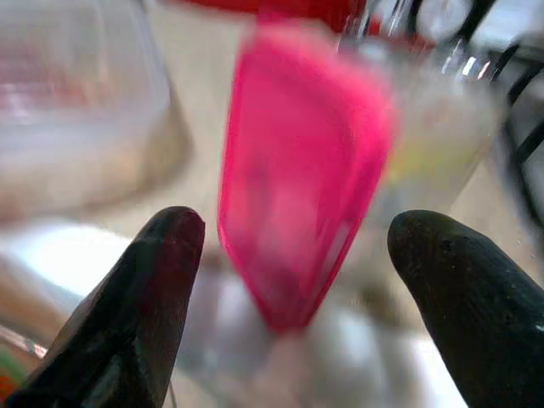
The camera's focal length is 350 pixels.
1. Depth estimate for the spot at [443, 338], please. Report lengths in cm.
7.5 cm.
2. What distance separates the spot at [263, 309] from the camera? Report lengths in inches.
5.3 in.
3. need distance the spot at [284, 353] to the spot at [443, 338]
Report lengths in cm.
6.9 cm.
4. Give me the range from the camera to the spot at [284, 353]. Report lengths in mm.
129 mm.
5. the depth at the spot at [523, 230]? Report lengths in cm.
18.6 cm.
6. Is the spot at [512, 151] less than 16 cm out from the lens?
No.
